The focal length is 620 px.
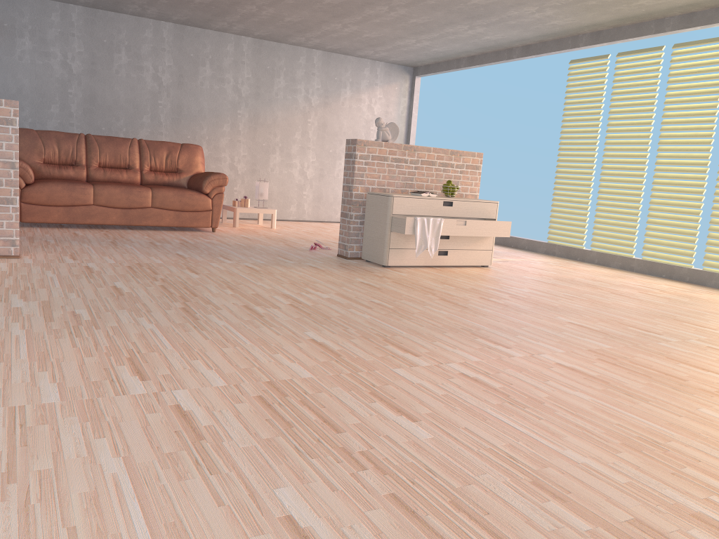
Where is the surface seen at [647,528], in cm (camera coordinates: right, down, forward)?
(66, 60, 143)

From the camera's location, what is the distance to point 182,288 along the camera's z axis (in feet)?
12.1

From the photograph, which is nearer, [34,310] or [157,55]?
[34,310]

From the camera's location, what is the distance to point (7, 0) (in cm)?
703

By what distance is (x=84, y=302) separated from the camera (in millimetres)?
3175

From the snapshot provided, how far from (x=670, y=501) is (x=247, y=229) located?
21.0ft

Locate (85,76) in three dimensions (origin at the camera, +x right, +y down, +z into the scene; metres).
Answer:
(-3.32, -2.33, 7.54)

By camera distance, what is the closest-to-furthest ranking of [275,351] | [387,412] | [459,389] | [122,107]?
1. [387,412]
2. [459,389]
3. [275,351]
4. [122,107]

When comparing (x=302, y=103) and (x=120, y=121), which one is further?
(x=302, y=103)

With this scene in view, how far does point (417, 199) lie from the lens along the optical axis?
524 centimetres

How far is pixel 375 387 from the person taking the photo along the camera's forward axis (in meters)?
2.24

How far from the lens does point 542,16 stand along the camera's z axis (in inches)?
247

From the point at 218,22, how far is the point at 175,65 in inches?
32.2

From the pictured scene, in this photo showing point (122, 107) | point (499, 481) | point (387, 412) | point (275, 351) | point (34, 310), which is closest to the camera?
point (499, 481)

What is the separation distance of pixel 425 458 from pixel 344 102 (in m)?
8.14

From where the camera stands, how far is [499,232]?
5.47 metres

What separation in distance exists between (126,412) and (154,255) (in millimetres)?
3206

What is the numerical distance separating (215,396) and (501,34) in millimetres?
6365

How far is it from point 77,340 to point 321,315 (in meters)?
1.22

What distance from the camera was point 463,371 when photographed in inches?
98.9

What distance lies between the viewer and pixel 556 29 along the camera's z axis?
6721 mm

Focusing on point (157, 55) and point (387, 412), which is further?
point (157, 55)

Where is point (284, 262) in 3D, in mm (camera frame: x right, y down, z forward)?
(-612, -54, 5045)
